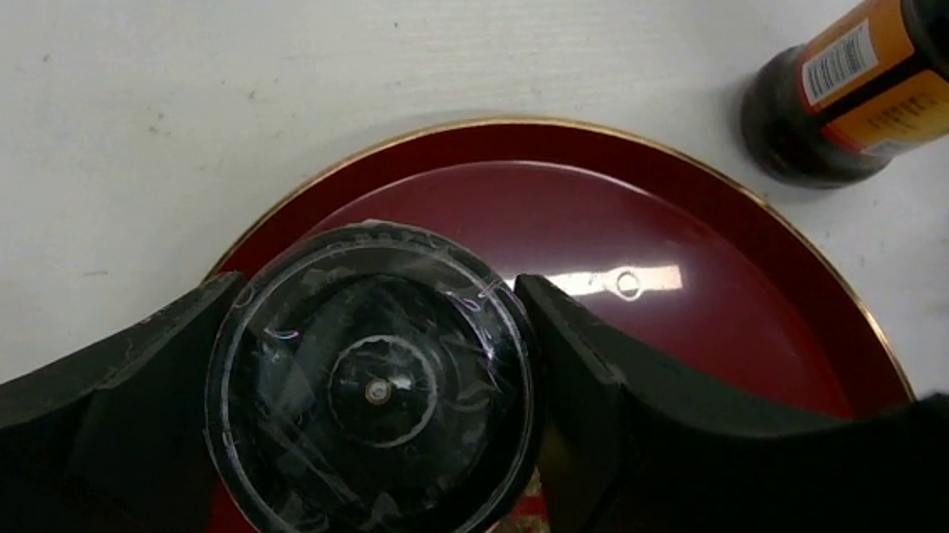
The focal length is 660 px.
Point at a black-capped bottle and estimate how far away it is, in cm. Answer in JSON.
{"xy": [842, 103], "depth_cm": 24.3}
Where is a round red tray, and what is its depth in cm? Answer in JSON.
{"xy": [674, 253], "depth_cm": 28.3}
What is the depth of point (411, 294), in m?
0.120
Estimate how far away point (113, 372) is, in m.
0.089
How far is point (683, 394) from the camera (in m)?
0.078
